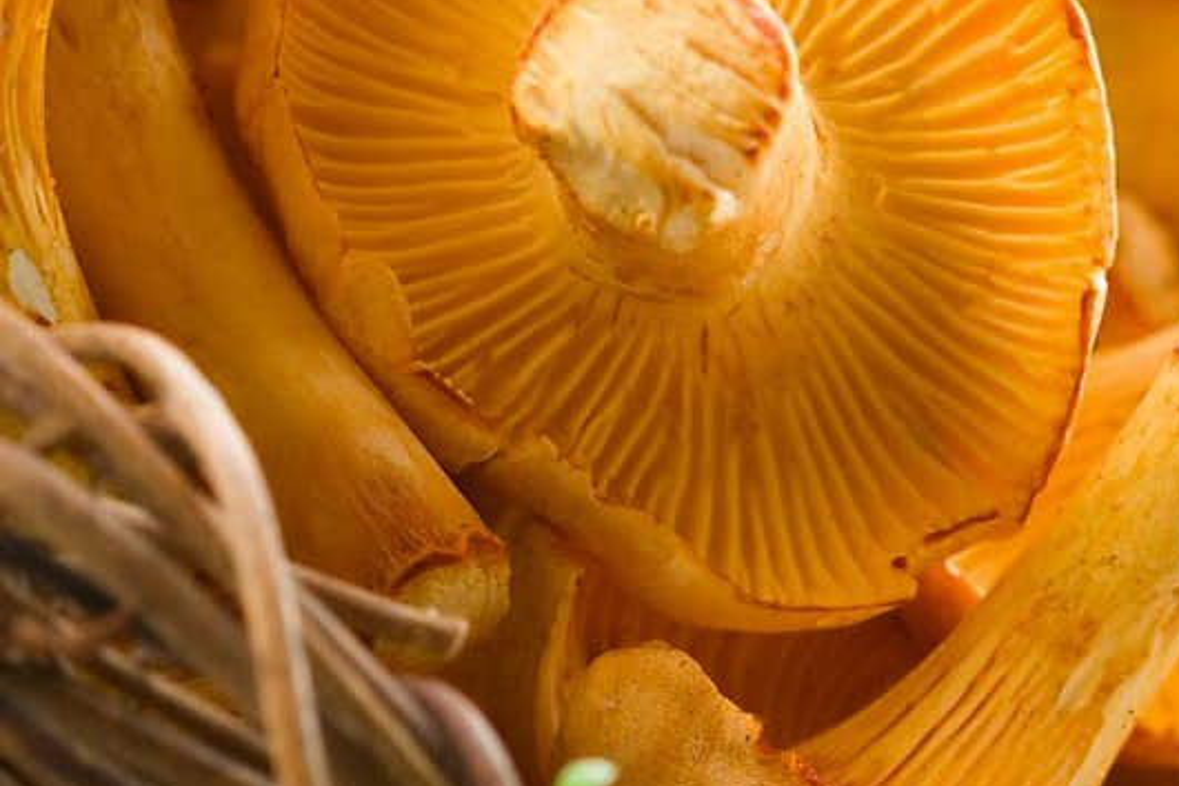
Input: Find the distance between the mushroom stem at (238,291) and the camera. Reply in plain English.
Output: In camera coordinates, the mushroom stem at (238,291) has a depth of 232 mm.
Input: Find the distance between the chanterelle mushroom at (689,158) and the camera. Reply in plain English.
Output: In camera coordinates, the chanterelle mushroom at (689,158) has a depth of 217 mm.
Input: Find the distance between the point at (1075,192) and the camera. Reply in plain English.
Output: In camera coordinates, the point at (1075,192) has a depth of 231 mm.
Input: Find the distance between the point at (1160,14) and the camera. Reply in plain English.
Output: In camera coordinates, the point at (1160,14) has a depth of 300 mm.
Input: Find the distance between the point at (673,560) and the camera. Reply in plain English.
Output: In camera coordinates, the point at (673,560) has a depth of 233 mm.
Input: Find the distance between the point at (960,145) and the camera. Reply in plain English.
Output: In camera coordinates, the point at (960,145) has a depth of 233 mm.
